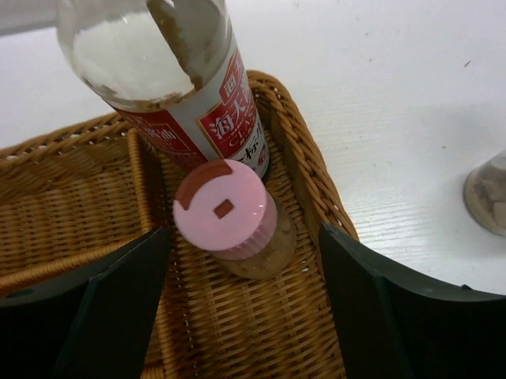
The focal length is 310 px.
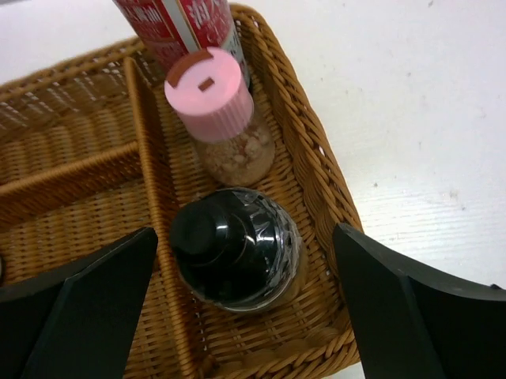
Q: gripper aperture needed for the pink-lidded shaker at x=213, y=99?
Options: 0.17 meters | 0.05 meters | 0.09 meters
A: 0.05 meters
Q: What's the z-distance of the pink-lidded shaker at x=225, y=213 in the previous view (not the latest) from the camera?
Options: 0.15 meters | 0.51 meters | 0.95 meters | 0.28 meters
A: 0.15 meters
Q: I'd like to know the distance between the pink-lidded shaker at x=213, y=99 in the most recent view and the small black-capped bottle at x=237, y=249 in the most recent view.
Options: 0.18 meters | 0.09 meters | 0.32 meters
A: 0.09 meters
